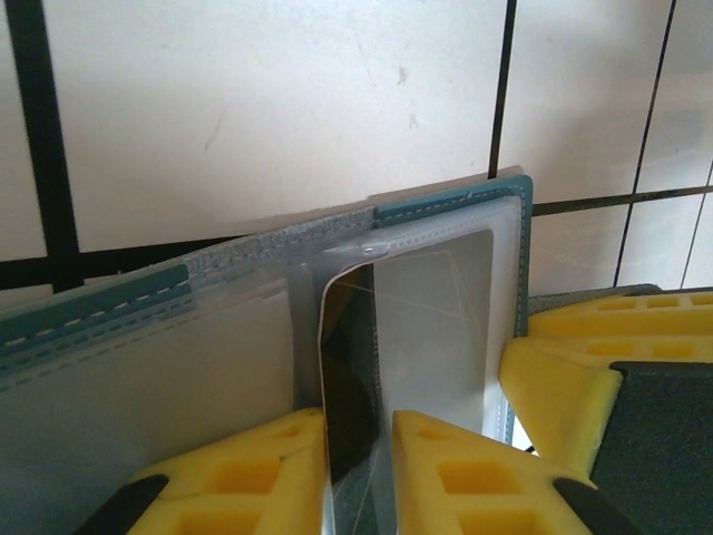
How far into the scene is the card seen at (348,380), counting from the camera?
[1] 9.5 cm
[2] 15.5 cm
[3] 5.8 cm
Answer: [1] 9.5 cm
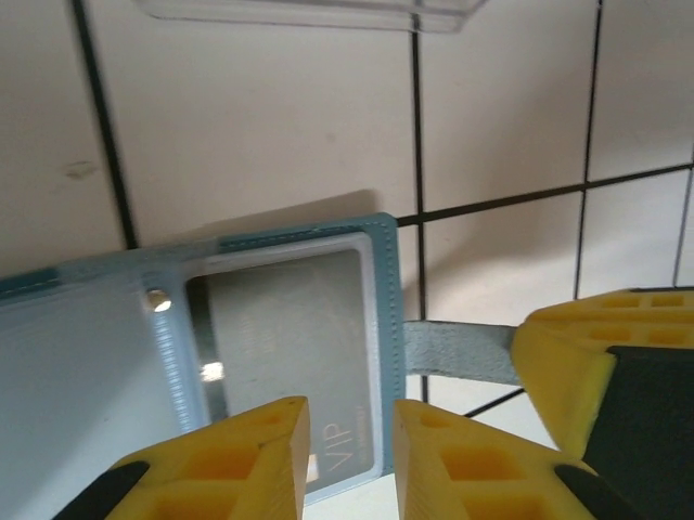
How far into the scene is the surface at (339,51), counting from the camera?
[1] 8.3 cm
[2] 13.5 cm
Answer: [2] 13.5 cm
